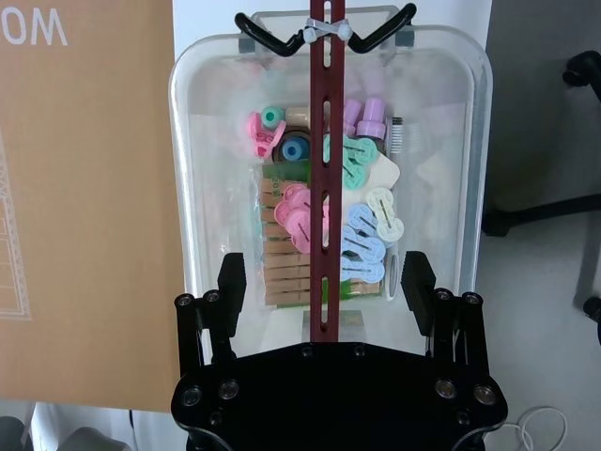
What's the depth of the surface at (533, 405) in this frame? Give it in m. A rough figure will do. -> about 1.02 m
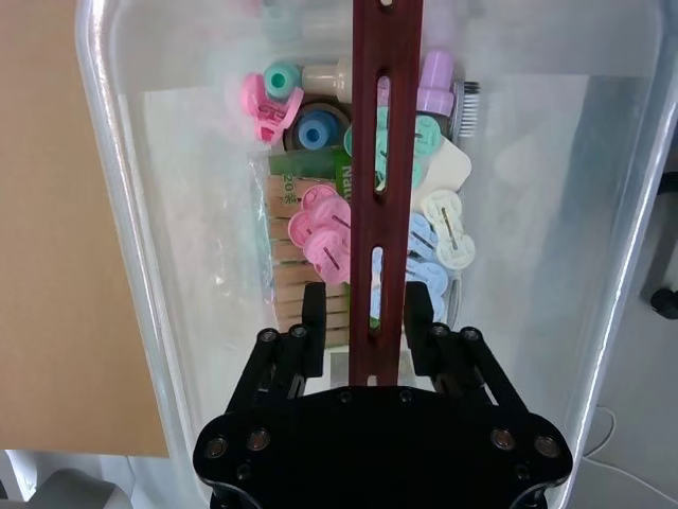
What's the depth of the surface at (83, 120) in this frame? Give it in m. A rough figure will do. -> about 0.33 m
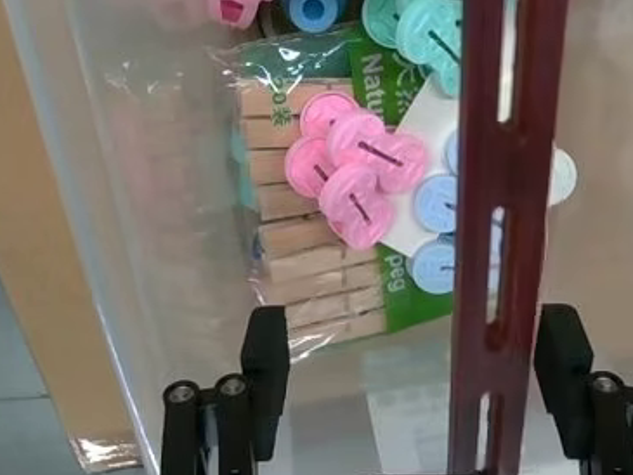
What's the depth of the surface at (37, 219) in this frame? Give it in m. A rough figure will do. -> about 0.33 m
